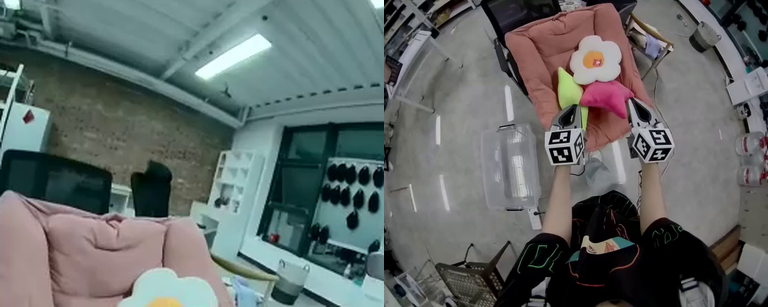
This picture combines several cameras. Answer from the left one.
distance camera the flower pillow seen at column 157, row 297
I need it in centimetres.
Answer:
47.0 centimetres.
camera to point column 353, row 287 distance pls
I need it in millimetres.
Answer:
Close to 1757 millimetres.
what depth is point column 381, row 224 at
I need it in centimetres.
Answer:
Roughly 193.5 centimetres from the viewpoint.
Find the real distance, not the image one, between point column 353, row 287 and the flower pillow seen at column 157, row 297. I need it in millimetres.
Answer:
Around 2694 millimetres.
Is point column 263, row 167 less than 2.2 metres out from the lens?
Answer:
no
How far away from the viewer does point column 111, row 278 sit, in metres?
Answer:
Somewhere near 0.477 metres.
